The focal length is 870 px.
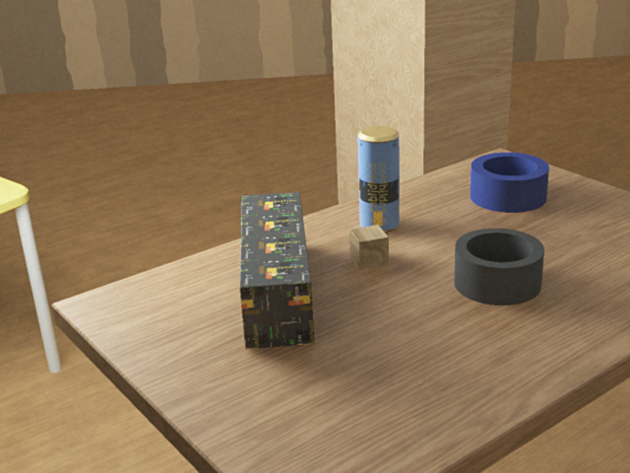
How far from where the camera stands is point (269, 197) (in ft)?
3.559

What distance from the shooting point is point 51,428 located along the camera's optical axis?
1894mm

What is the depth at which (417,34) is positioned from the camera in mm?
2004

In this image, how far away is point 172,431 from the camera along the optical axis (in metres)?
0.812

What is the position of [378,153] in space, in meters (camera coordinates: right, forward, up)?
(0.080, 1.096, 0.105)

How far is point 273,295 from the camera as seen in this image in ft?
2.913

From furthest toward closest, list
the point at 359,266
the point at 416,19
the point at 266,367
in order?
the point at 416,19
the point at 359,266
the point at 266,367

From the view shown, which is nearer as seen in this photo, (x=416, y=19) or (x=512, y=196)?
(x=512, y=196)

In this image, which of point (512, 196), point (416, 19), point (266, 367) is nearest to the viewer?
point (266, 367)

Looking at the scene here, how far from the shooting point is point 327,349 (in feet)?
2.976

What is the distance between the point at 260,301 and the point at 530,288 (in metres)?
0.308

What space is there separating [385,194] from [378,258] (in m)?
0.102

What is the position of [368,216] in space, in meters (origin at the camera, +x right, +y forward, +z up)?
(0.070, 1.140, 0.026)

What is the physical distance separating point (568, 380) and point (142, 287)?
50.5 cm

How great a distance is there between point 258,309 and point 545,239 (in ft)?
1.384

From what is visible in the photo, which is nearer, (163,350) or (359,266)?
(163,350)

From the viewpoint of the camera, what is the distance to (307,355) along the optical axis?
89.9cm

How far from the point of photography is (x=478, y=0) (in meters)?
2.054

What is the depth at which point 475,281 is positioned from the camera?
969 mm

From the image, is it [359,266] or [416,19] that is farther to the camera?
[416,19]

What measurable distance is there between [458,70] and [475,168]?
0.939 m

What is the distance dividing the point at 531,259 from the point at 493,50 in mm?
1293

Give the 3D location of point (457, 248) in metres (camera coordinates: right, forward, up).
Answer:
(0.163, 0.994, -0.014)
